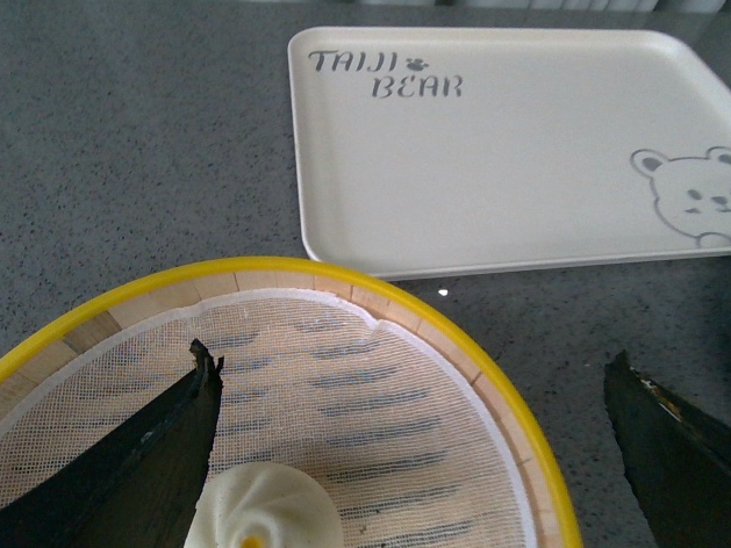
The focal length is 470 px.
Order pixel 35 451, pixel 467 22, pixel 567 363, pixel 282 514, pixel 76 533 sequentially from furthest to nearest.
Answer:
pixel 467 22
pixel 567 363
pixel 35 451
pixel 282 514
pixel 76 533

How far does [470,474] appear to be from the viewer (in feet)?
0.60

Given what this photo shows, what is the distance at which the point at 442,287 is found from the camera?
0.904 feet

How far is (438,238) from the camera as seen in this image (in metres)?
0.30

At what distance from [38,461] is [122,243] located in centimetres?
13.3

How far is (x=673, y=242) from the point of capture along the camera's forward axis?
1.053 feet

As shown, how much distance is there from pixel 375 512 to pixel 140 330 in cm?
12.3

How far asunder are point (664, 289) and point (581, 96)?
216mm

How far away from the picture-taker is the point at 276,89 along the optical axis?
14.77 inches

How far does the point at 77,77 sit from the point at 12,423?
301mm

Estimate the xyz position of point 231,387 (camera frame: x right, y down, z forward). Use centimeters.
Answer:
(-5.8, 4.9, 20.0)

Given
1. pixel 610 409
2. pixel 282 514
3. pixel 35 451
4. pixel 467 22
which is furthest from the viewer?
pixel 467 22

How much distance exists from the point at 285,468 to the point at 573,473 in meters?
0.14

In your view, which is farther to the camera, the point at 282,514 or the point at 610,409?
the point at 282,514

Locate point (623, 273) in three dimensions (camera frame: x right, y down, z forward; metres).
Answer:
(0.168, 0.000, 0.301)

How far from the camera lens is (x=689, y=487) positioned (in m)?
0.07

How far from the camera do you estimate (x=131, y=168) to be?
0.31 metres

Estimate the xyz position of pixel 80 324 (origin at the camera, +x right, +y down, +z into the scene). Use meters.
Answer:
(-0.110, 0.019, 0.177)

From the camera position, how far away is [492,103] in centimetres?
40.1

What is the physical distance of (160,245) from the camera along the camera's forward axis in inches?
10.62

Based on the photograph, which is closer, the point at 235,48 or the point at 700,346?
the point at 700,346

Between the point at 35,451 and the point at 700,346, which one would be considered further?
the point at 700,346

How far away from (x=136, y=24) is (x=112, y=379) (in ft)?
1.19
